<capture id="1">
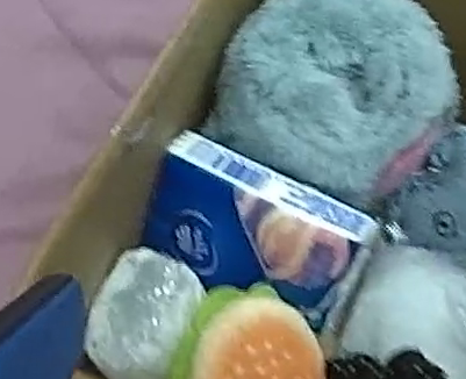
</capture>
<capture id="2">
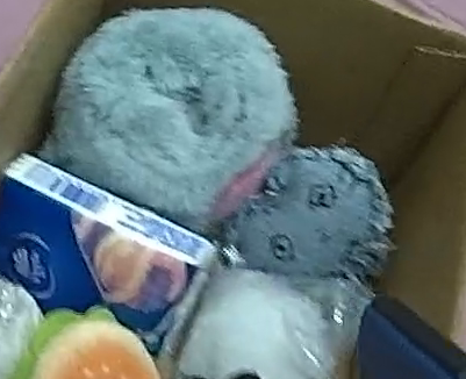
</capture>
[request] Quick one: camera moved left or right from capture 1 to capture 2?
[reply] Right.
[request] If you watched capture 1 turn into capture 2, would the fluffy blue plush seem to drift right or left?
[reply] Left.
